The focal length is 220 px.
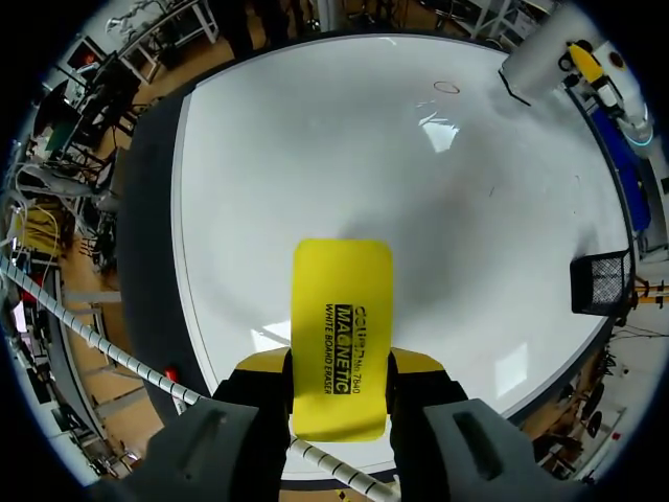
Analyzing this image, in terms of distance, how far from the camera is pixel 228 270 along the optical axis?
188 millimetres

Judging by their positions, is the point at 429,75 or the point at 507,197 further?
the point at 429,75

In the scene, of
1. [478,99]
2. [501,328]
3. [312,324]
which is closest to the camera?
[312,324]

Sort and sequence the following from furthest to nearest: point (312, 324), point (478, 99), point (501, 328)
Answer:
point (478, 99), point (501, 328), point (312, 324)

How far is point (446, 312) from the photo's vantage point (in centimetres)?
17.6

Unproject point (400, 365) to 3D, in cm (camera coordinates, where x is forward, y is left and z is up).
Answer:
(8.1, -2.5, -4.5)

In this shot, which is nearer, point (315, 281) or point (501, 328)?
point (315, 281)

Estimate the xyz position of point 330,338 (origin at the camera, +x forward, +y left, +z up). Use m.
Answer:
(0.094, 0.004, -0.037)

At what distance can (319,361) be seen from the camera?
0.09 m

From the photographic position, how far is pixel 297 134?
0.20 m

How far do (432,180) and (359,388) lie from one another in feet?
0.61

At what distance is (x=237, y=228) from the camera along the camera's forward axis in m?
0.19

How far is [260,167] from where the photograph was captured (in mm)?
197

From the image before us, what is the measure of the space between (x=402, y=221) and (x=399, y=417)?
0.16 meters

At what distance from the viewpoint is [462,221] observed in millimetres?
183

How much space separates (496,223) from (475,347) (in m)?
0.12

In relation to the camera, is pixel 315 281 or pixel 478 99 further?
pixel 478 99

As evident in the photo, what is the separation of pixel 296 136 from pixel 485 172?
0.20m

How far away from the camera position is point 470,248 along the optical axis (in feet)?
0.59

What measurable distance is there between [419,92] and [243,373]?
0.31 metres

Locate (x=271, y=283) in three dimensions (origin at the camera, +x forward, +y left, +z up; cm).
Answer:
(18.5, 6.0, -2.4)

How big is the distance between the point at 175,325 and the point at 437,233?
0.29 m

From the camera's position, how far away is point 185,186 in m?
0.20
